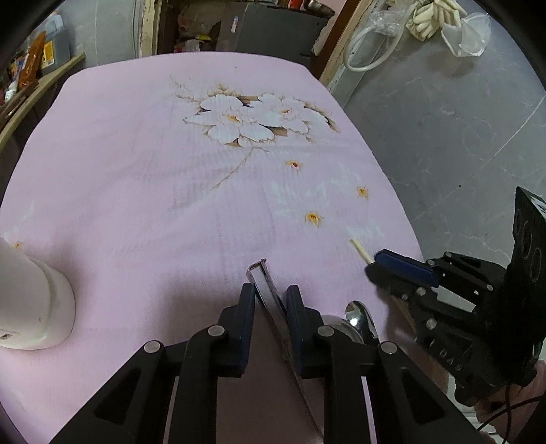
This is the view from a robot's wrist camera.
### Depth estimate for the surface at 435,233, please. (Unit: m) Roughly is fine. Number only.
0.51

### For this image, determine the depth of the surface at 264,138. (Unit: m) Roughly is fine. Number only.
0.19

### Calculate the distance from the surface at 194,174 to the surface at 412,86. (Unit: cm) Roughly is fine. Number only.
77

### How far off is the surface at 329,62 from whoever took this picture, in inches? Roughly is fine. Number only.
24

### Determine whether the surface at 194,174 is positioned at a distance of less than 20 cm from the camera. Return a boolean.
true

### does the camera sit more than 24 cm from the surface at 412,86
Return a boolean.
true

